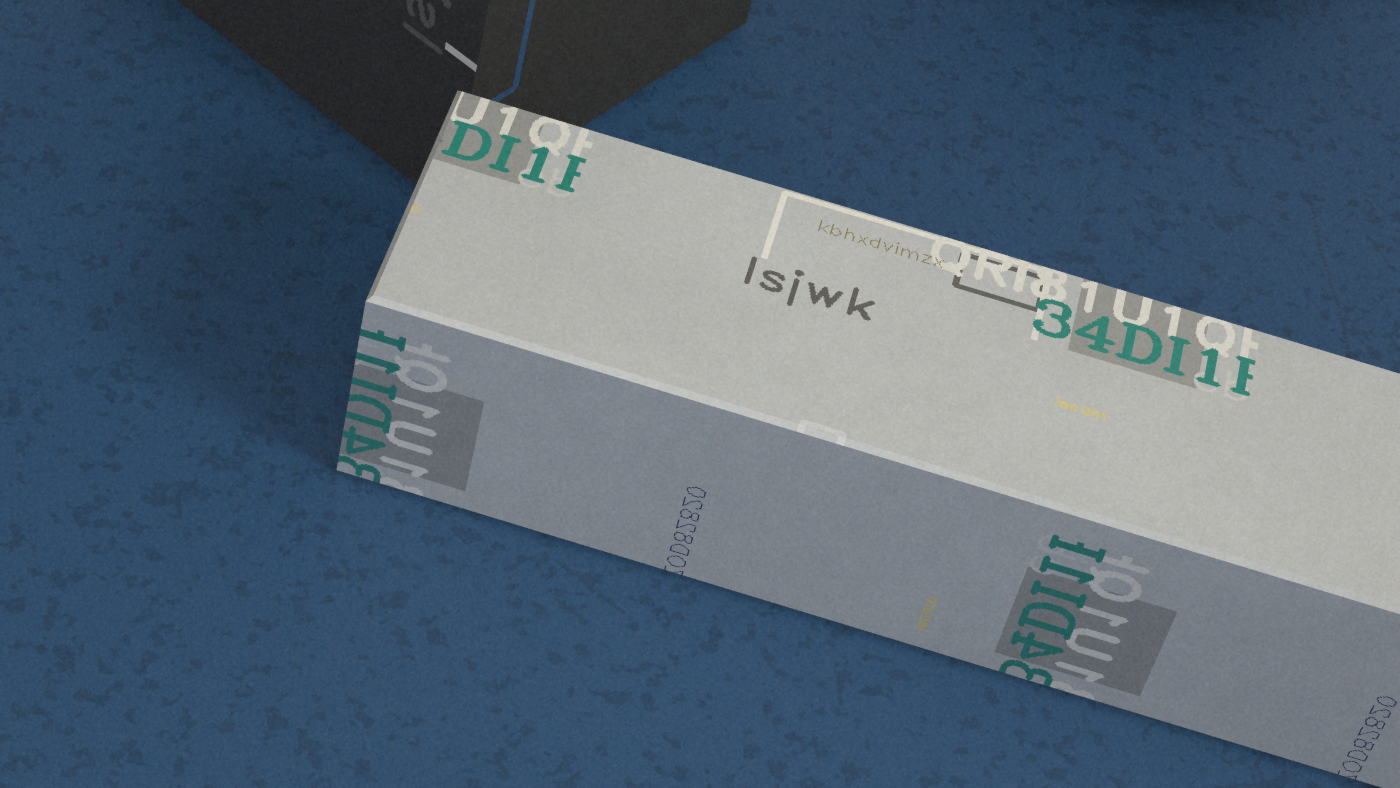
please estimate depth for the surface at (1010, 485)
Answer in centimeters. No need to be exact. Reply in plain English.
The scene depth at the surface at (1010, 485) is 49 cm.
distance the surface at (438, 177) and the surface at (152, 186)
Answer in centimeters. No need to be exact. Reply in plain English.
The real-world distance between the surface at (438, 177) and the surface at (152, 186) is approximately 6 cm.
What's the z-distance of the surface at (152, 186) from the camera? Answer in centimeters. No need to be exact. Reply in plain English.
From the look of it, the surface at (152, 186) is 55 cm from the camera.
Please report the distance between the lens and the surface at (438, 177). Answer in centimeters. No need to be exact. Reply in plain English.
The camera sees the surface at (438, 177) at a depth of 51 cm.
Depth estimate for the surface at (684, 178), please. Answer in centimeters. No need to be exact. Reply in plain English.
Relative to the camera, the surface at (684, 178) sits at a depth of 52 cm.
